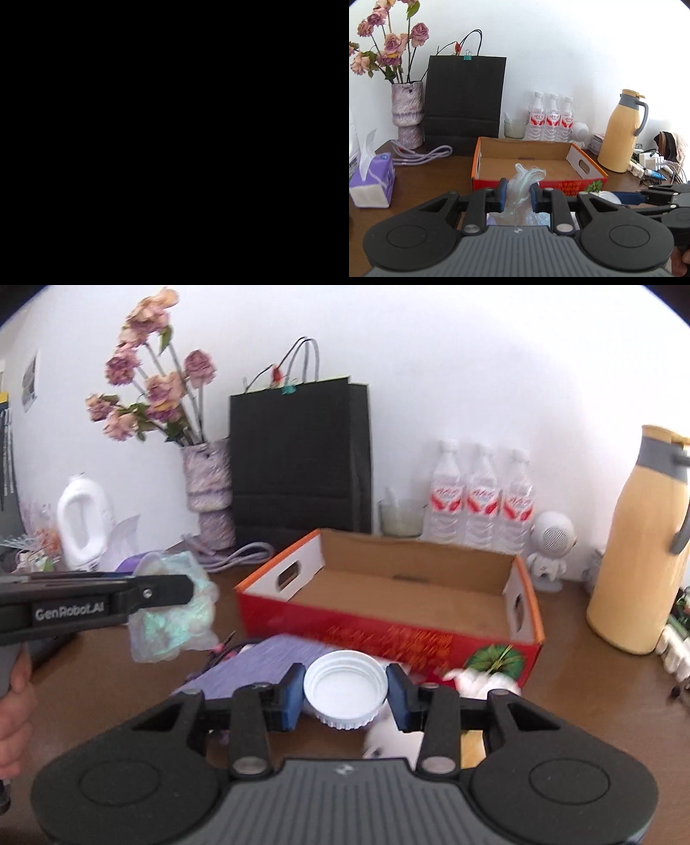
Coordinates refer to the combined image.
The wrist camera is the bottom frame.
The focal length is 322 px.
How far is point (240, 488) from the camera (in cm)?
56.4
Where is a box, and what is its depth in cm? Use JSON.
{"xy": [388, 630], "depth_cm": 29.9}
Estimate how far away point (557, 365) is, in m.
0.350
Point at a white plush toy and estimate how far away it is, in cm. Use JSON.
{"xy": [484, 679], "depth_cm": 24.8}
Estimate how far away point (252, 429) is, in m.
0.503
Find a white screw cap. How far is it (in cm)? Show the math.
Pixel: (345, 683)
Endpoints: (345, 649), (345, 730)
Size in the image = 730 - 649 = 81 px
Actual size ≈ 3.7 cm
Distance from the camera = focal length × actual size / size in the image = 322 × 3.7 / 81 = 14.7 cm
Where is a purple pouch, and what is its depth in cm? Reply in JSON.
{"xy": [259, 660], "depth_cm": 29.9}
